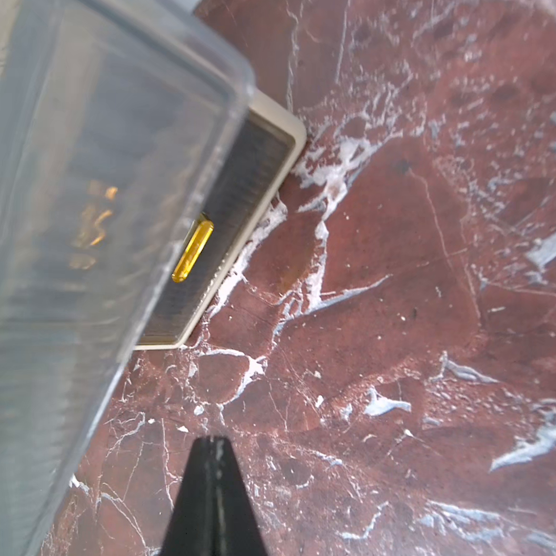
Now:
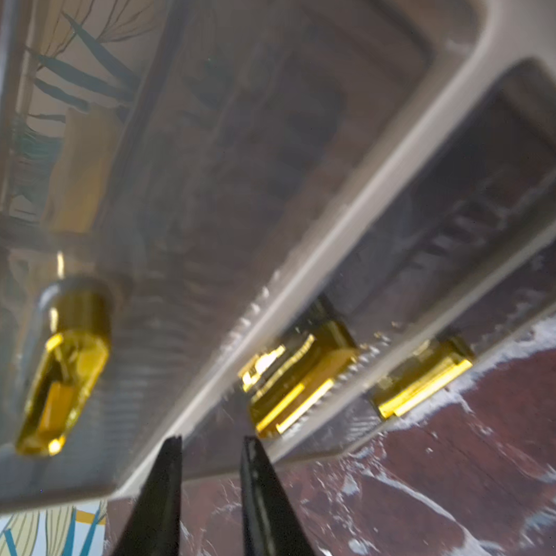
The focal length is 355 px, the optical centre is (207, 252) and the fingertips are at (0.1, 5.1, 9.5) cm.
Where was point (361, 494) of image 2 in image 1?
[199, 371]
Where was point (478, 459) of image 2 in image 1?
[252, 308]
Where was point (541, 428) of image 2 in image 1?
[275, 274]
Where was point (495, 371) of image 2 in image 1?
[256, 251]
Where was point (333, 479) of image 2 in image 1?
[183, 371]
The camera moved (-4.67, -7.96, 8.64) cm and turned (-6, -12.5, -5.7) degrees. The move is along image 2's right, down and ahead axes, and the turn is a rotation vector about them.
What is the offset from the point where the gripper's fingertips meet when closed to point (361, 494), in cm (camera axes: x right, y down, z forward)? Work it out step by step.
Same point in image 1: (199, 371)
Lens distortion: small
With the camera's turn undone = (199, 371) rotated by (6, 12.5, 5.7) degrees = (266, 335)
Disparity in y = 335 - 494 = -159 px
Pixels from centre = 335 - 252 = 83 px
Depth = (focal length * move down - pixels from centre * move ahead) / disparity = (355 * (-7.96) - 83 * 8.64) / (-159) = (-2825.8 - 717.12) / (-159) = -3542.92 / (-159) = 22.3 cm
Right of the camera ≈ 9.7 cm
Down from the camera ≈ 14.2 cm
Offset = (right, down, depth) - fingertips = (9.7, 14.2, 22.3) - (0.1, 5.1, 9.5) = (9.6, 9.1, 12.8) cm
Between the fingers? no
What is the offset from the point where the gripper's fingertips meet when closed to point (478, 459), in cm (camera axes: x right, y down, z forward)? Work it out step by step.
Same point in image 1: (252, 308)
Lens distortion: small
With the camera's turn undone = (252, 308) rotated by (6, 12.5, 5.7) degrees = (329, 281)
Disparity in y = 281 - 459 = -178 px
Pixels from centre = 281 - 252 = 29 px
Depth = (focal length * move down - pixels from centre * move ahead) / disparity = (355 * (-7.96) - 29 * 8.64) / (-178) = (-2825.8 - 250.56) / (-178) = -3076.36 / (-178) = 17.3 cm
Right of the camera ≈ 13.3 cm
Down from the camera ≈ 9.5 cm
Offset = (right, down, depth) - fingertips = (13.3, 9.5, 17.3) - (0.1, 5.1, 9.5) = (13.2, 4.4, 7.8) cm
Between the fingers? no
